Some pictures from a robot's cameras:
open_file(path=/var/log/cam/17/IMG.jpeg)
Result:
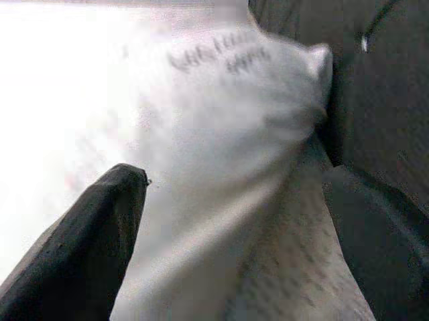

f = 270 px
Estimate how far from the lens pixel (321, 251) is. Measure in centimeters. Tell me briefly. The depth of pixel (321, 251) is 31.2 cm.
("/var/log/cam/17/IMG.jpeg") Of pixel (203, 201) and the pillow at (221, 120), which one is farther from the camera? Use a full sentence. Between pixel (203, 201) and the pillow at (221, 120), the one that lies farther from the camera is the pillow at (221, 120).
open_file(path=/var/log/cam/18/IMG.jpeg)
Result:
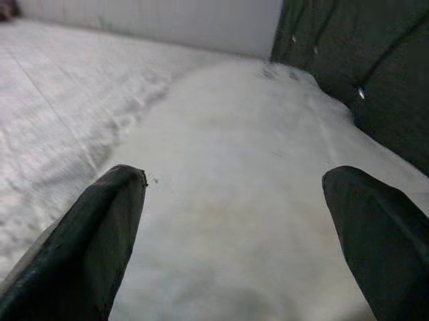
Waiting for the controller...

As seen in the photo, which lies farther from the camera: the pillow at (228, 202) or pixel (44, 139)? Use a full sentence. In terms of distance to the camera, between the pillow at (228, 202) and pixel (44, 139) the larger belongs to pixel (44, 139).
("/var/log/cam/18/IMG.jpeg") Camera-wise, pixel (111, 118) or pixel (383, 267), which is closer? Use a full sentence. Between pixel (383, 267) and pixel (111, 118), the nearer to the camera turns out to be pixel (383, 267).
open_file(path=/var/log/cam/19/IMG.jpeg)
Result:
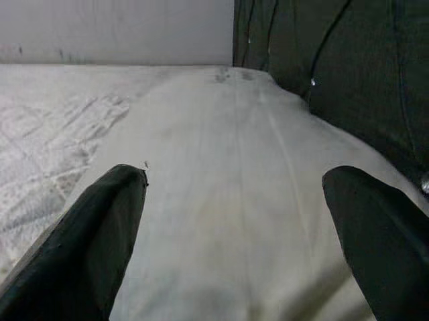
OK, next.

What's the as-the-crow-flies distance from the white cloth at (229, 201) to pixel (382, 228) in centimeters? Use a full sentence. The estimated distance from pixel (382, 228) to the white cloth at (229, 201) is 11.9 cm.
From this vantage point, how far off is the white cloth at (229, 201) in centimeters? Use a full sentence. Seen from the camera, the white cloth at (229, 201) lies at a depth of 18.5 cm.
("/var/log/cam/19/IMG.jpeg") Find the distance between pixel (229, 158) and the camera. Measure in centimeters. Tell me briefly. The z-distance from the camera to pixel (229, 158) is 22.2 cm.
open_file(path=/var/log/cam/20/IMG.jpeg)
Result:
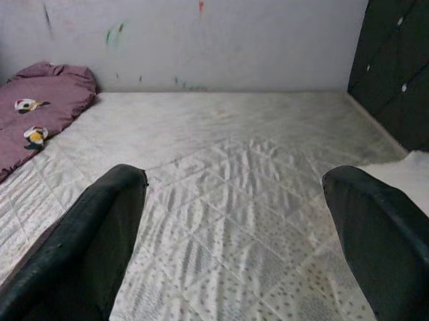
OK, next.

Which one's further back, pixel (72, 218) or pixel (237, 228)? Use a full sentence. Checking pixel (72, 218) against pixel (237, 228), the farther from the camera turns out to be pixel (237, 228).
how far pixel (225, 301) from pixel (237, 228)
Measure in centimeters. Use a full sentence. The real-world distance between pixel (225, 301) and pixel (237, 228) is approximately 17.2 cm.
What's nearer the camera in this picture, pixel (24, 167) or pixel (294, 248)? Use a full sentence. Of pixel (24, 167) and pixel (294, 248), the shallower in depth is pixel (294, 248).
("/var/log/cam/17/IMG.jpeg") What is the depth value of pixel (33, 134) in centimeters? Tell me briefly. From the lens, pixel (33, 134) is about 21.0 cm away.
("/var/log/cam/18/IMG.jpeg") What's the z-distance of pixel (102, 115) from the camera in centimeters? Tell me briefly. Pixel (102, 115) appears at a camera distance of 60.5 cm.
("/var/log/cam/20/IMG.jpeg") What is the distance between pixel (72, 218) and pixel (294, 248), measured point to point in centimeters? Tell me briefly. The straight-line distance between pixel (72, 218) and pixel (294, 248) is 58.6 cm.
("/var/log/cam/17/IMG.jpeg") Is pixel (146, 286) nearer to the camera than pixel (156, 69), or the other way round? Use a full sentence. Pixel (156, 69) and pixel (146, 286) differ in depth, and the closer of them is pixel (146, 286).
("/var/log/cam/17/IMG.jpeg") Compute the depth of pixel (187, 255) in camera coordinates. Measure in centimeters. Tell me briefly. In camera coordinates, pixel (187, 255) has a depth of 16.9 cm.
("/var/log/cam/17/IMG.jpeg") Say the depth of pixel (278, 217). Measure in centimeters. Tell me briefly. Pixel (278, 217) lies at roughly 34.6 cm from the camera.
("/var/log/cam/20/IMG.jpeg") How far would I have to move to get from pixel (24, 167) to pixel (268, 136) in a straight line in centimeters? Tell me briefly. The estimated distance from pixel (268, 136) to pixel (24, 167) is 81.1 cm.
